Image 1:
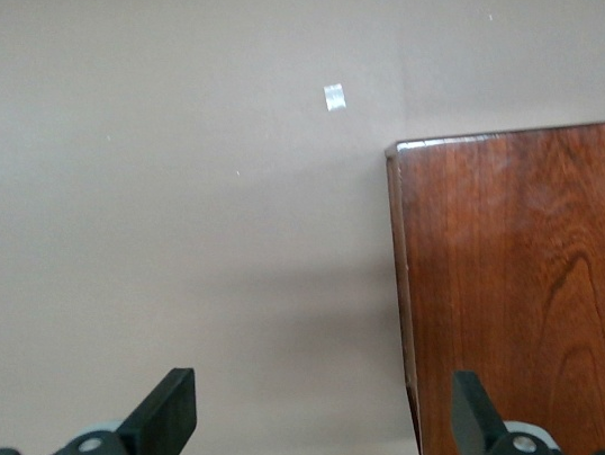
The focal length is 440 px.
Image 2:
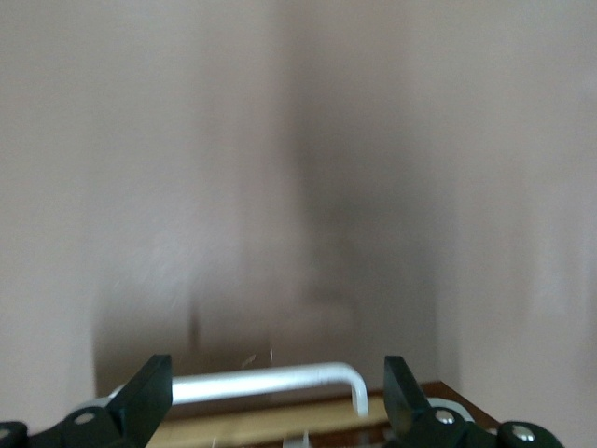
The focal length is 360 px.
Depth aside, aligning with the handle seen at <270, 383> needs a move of 1 centimeter to the left and 4 centimeters down.
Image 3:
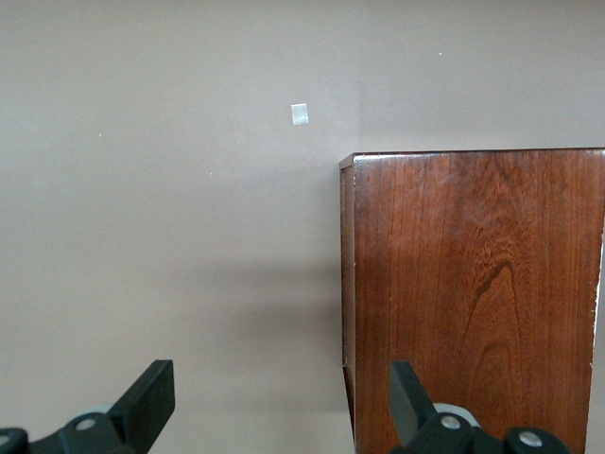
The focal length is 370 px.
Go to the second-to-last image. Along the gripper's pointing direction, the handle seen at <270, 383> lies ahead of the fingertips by 6 centimeters.
